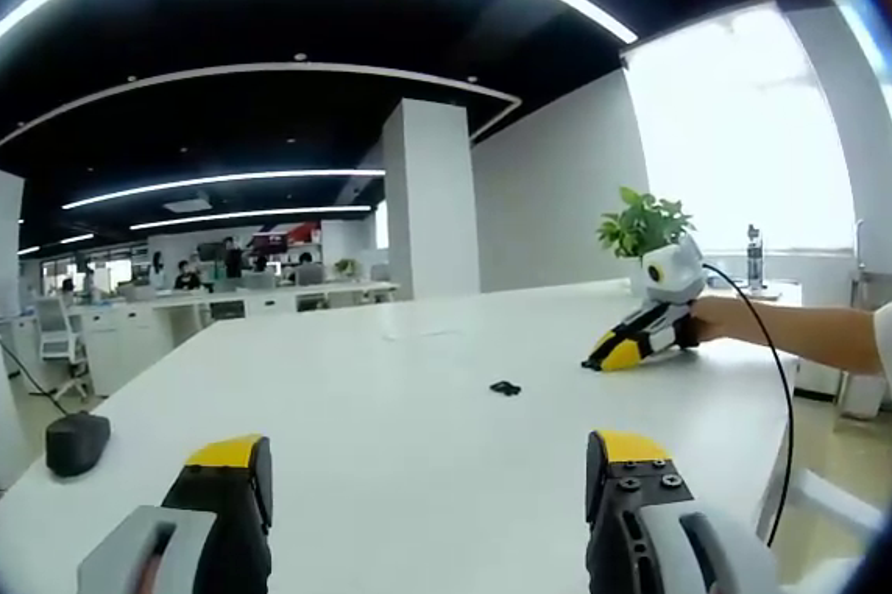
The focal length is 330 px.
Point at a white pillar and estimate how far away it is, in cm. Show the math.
Position in the image: (431, 198)
Edges: (387, 201), (473, 195)
Size in pixels = sqrt((473 - 387)^2 + (201 - 195)^2) = 86 px
Actual size ≈ 89.6 cm
Depth = focal length * actual size / size in pixels = 330 * 89.6 / 86 = 343.8 cm
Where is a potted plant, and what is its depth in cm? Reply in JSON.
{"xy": [643, 225], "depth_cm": 89.2}
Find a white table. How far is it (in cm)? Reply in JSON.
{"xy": [373, 424], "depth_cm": 27.2}
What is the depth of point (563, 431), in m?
0.226
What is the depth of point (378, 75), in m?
2.643
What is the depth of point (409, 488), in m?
0.179
